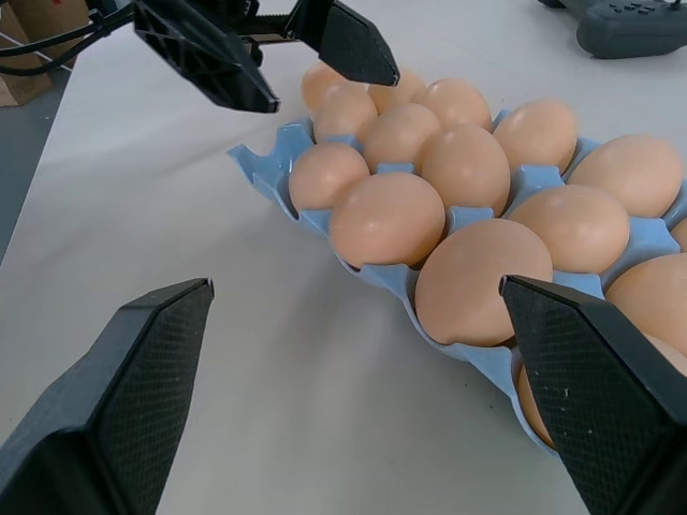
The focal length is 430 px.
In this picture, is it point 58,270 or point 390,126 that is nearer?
point 390,126

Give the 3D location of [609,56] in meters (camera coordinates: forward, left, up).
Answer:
(0.350, -0.226, 0.166)

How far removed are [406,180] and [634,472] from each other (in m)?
0.120

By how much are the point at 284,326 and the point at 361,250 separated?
58mm

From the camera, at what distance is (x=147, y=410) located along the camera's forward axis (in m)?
0.067

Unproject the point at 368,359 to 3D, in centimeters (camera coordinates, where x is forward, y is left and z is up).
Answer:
(17.6, -1.3, -4.3)

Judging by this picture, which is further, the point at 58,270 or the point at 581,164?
the point at 58,270

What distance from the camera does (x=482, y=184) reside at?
6.63 inches

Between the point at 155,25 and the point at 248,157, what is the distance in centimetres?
7.2

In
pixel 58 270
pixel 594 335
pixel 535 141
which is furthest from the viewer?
pixel 58 270

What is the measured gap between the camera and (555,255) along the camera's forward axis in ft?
0.473

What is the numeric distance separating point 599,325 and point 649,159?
13.0 cm

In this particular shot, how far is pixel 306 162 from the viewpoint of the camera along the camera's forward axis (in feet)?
0.609

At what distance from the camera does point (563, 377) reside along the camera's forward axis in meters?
0.076

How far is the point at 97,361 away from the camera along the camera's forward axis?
0.206 ft

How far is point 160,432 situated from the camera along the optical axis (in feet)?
0.234

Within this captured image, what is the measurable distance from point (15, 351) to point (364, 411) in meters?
0.167

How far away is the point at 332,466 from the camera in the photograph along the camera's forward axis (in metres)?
0.147

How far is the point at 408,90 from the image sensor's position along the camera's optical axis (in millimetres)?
232

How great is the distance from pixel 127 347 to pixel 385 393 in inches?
4.66

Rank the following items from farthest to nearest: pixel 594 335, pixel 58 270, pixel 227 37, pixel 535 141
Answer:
pixel 58 270 > pixel 535 141 > pixel 227 37 > pixel 594 335

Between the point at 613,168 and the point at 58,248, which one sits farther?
the point at 58,248

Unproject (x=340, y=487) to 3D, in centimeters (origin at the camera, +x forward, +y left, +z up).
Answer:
(14.2, -0.1, -7.8)
